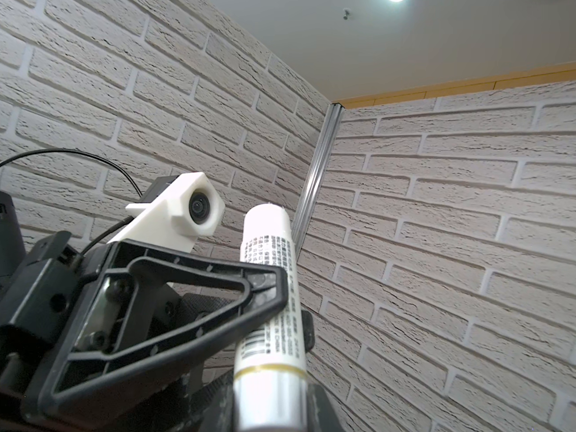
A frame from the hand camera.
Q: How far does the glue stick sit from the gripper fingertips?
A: 1.3 centimetres
